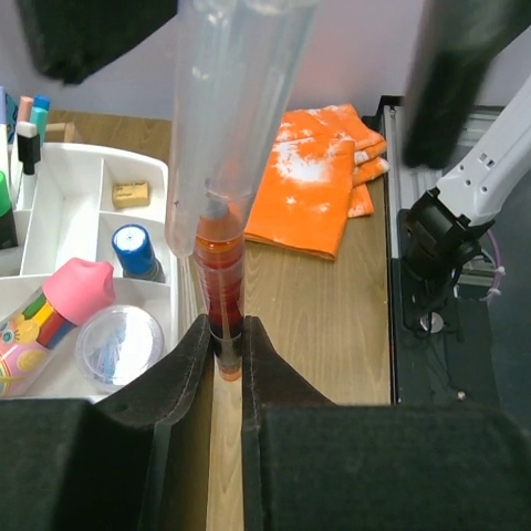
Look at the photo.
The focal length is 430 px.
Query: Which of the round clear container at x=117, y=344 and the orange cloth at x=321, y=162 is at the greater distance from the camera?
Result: orange cloth
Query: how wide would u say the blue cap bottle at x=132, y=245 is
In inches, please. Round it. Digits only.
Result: 1
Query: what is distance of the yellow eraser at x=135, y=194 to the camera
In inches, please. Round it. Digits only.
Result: 16
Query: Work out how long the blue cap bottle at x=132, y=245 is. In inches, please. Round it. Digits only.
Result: 2
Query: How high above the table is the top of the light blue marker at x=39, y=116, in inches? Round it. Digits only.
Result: 12
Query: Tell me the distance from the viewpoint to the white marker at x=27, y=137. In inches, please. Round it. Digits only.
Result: 13
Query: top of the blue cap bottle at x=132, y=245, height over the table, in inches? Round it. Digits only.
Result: 11
